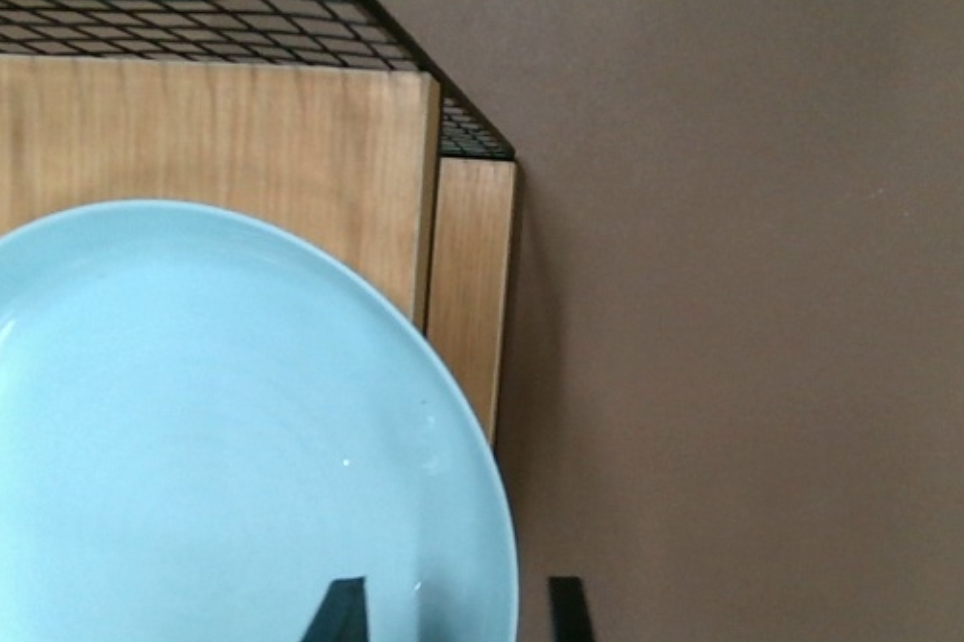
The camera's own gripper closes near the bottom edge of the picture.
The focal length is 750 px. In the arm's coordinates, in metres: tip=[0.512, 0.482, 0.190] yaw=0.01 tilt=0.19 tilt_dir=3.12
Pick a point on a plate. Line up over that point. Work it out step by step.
Plate: at (164, 423)
Where the gripper would land: (469, 588)
Error right in the image ≈ -0.083 m
Error up in the image ≈ 0.037 m
Image right, in the arm's axes = (cos(yaw), sin(yaw)) = (cos(0.01), sin(0.01)) = (1.000, 0.010)
Image up, in the arm's axes = (-sin(yaw), cos(yaw)) = (-0.010, 1.000)
Move = error right × image right + error up × image up = -0.083 × (1.000, 0.010) + 0.037 × (-0.010, 1.000) = (-0.083, 0.036) m
New position = tip + move = (0.512, 0.482) + (-0.083, 0.036) = (0.429, 0.518) m
Length of the move = √((-0.083)² + 0.036²) = 0.090 m
Already lined up (within 0.02 m)? 0.090 ≥ 0.02, so no
